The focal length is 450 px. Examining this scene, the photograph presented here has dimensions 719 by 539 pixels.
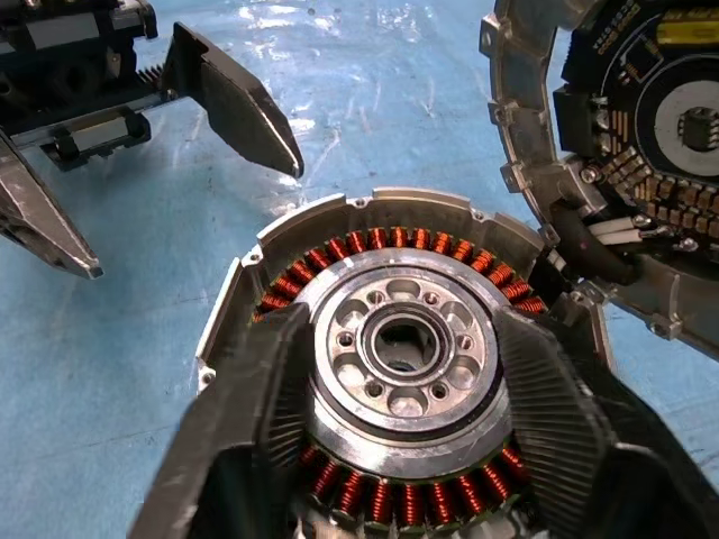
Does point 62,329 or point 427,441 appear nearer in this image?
point 427,441

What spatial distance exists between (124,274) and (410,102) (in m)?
0.152

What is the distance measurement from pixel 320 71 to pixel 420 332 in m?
0.182

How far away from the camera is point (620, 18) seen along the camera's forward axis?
7.3 centimetres

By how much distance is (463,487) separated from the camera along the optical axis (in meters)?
0.084

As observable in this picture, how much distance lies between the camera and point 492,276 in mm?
115

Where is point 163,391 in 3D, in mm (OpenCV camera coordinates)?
(-57, 36, 130)

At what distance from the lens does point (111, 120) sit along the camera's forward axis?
0.164m

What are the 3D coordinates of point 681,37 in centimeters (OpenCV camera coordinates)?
(5.0, -3.6, 6.7)

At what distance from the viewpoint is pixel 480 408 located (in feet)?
0.304

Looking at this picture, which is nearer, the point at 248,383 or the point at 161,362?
the point at 248,383

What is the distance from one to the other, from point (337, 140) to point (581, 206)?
0.408ft

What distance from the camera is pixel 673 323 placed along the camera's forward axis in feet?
0.291

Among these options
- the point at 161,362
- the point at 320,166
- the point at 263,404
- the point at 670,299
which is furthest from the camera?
the point at 320,166

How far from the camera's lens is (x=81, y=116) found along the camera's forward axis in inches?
6.09

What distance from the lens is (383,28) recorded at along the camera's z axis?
267mm

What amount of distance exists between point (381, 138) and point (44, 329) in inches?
5.92

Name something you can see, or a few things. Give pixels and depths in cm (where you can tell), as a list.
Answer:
- silver hub (394, 343): 10.9 cm
- black cable (584, 250)
